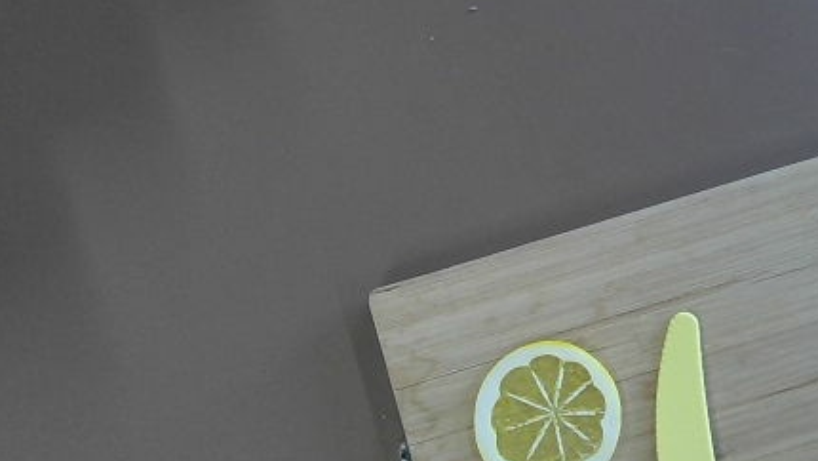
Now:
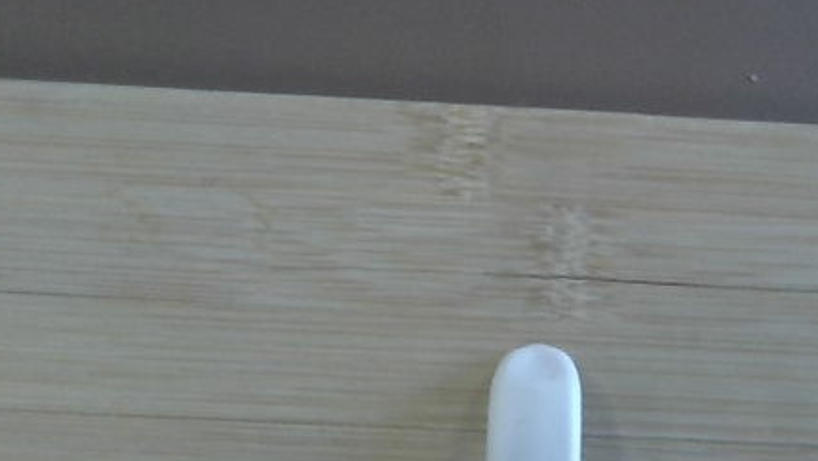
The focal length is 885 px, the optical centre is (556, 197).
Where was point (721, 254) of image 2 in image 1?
out of view
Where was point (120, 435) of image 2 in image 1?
out of view
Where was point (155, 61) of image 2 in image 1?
[770, 152]
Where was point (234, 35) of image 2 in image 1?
[801, 127]
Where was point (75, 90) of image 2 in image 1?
[766, 175]
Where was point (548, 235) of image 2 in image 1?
out of view
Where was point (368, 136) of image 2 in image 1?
out of view
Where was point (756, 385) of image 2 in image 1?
out of view
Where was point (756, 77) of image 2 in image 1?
out of view
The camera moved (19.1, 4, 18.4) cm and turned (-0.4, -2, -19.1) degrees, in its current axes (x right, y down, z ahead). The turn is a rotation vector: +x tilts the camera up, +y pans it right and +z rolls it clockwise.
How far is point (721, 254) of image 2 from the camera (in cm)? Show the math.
In image 1: out of view, so can't triangulate
Depth by eye ≈ 17.6 cm
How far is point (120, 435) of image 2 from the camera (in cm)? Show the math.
In image 1: out of view, so can't triangulate
Depth by eye ≈ 16.9 cm
